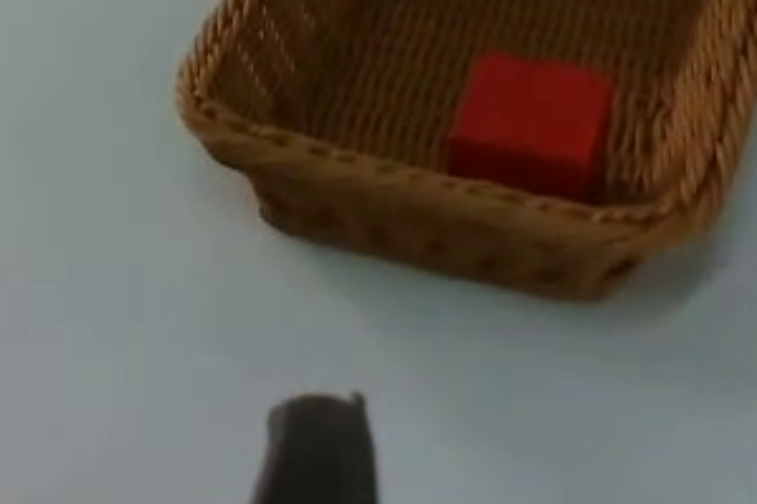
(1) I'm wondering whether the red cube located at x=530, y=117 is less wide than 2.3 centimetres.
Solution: no
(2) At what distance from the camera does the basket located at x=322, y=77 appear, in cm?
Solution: 63.1 centimetres
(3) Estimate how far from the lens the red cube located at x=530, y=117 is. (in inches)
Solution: 21.0 inches
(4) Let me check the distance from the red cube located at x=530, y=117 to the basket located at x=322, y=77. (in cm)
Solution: 12.0 centimetres
